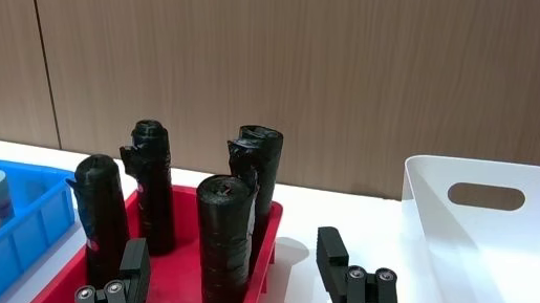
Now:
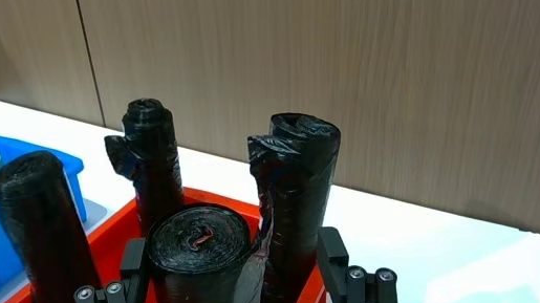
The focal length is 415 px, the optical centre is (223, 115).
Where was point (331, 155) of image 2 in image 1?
[279, 149]
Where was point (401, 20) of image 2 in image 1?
[305, 64]
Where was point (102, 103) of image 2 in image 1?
[59, 129]
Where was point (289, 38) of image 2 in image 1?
[229, 75]
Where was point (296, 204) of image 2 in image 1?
[259, 180]
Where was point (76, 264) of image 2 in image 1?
[123, 229]
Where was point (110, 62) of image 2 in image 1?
[71, 93]
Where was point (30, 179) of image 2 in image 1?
[103, 170]
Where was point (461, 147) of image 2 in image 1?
[346, 147]
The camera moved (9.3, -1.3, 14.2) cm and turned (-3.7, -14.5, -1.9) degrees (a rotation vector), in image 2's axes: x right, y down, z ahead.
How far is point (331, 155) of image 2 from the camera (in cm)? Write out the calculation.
Match in image 1: (279, 149)
Lens distortion: small
Without the rotation = (279, 149) rotated by (3.7, 14.5, 1.9) degrees = (391, 127)
Shift in x = 391 − 331 = 60 px
Pixels from centre = 391 − 223 = 168 px
Depth = (focal length × move right − pixels from centre × move ahead) ÷ shift = (415 × 9.3 − 168 × 14.2) ÷ 60 = (3859.5 − 2385.6) ÷ 60 = 1473.9 ÷ 60 = 24.6 cm
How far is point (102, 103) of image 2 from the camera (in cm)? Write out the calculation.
Match in image 1: (59, 129)
Lens distortion: small
Without the rotation = (59, 129) rotated by (3.7, 14.5, 1.9) degrees = (172, 99)
Shift in x = 172 − 102 = 70 px
Pixels from centre = 172 − 223 = -51 px
Depth = (focal length × move right − pixels from centre × move ahead) ÷ shift = (415 × 9.3 − (-51) × 14.2) ÷ 70 = (3859.5 − (-724.2)) ÷ 70 = 4583.7 ÷ 70 = 65.5 cm
